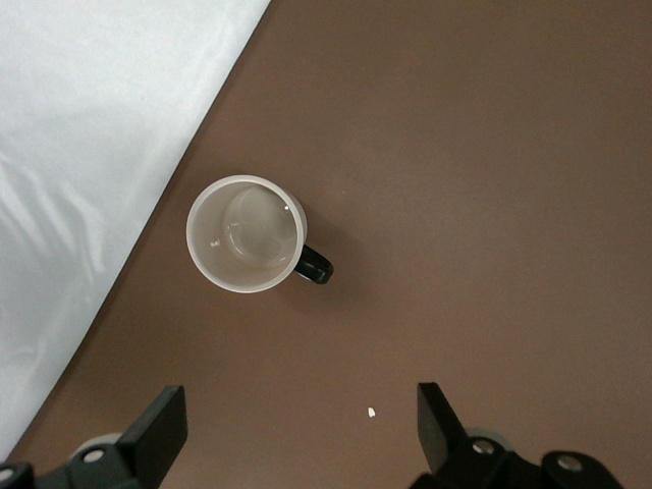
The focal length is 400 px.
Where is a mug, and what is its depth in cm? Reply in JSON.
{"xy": [246, 226], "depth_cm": 40.0}
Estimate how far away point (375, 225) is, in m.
0.395
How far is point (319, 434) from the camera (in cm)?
42.2
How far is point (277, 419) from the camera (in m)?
0.422
